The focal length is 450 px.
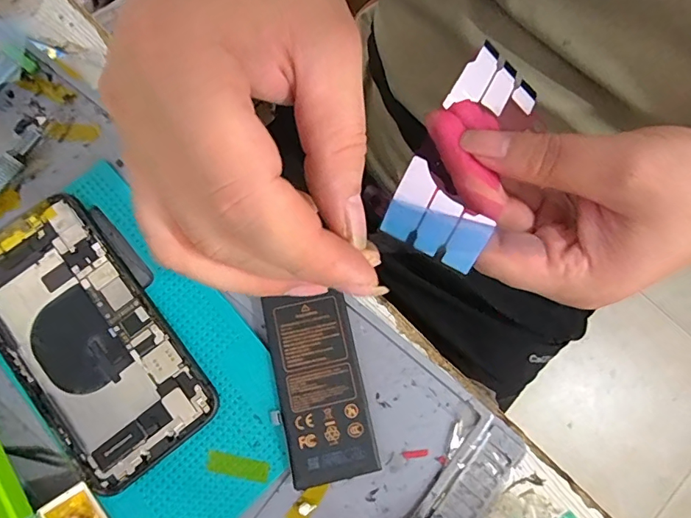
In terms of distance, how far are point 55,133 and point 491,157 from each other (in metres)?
0.25

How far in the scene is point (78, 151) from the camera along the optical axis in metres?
0.27

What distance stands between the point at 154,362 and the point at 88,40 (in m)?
0.21

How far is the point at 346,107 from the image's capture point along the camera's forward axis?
0.14 m

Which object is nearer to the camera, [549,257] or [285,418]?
[549,257]

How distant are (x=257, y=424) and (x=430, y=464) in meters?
0.09

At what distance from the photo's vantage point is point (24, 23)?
11.15 inches

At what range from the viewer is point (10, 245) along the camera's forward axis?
24.4 centimetres

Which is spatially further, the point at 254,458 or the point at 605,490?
the point at 605,490

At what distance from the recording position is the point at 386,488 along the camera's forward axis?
232 mm

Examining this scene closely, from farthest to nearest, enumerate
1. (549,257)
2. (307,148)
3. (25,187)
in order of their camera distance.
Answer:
(25,187) > (549,257) > (307,148)

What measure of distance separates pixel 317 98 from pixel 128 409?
18.9cm

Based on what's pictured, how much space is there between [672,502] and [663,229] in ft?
3.60

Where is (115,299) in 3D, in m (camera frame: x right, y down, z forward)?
(-0.122, 0.021, 0.238)

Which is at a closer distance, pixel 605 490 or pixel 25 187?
pixel 25 187

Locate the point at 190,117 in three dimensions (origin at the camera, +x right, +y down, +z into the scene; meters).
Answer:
(-0.036, -0.033, 0.105)

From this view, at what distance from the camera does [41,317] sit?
239 mm

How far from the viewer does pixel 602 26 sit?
25.7 cm

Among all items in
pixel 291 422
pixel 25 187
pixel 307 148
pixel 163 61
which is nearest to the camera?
pixel 163 61

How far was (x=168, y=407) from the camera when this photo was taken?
23.1 cm

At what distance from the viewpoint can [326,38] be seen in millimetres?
132

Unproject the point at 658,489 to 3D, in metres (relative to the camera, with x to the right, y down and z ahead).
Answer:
(0.665, 0.491, 0.953)

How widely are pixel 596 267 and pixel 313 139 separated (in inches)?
4.87
